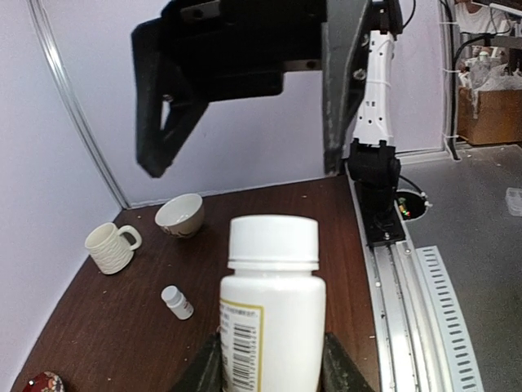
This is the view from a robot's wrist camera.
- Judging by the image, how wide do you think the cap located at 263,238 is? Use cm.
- 1.3 cm
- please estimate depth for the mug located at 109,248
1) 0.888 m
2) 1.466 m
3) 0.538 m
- 3)
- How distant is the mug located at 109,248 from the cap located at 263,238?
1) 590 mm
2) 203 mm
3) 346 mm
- 1)
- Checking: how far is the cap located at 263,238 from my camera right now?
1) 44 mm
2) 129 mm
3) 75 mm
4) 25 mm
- 3)
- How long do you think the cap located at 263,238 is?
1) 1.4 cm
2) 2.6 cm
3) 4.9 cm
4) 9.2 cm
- 2)
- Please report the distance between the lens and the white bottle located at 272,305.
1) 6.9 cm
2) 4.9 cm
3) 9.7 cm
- 1)
